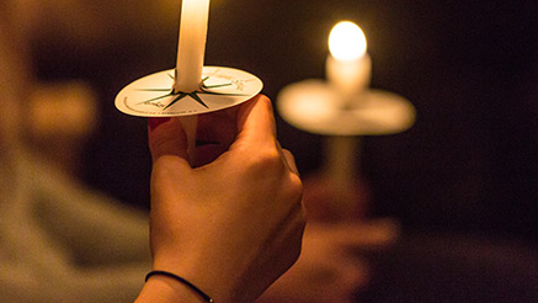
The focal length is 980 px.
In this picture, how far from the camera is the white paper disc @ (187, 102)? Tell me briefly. Somewhere near 48.4 centimeters.
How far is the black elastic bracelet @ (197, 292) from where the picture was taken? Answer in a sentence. Its depth is about 47.5 centimeters.
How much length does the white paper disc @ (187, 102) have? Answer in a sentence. I make the white paper disc @ (187, 102) about 7.6 centimeters.
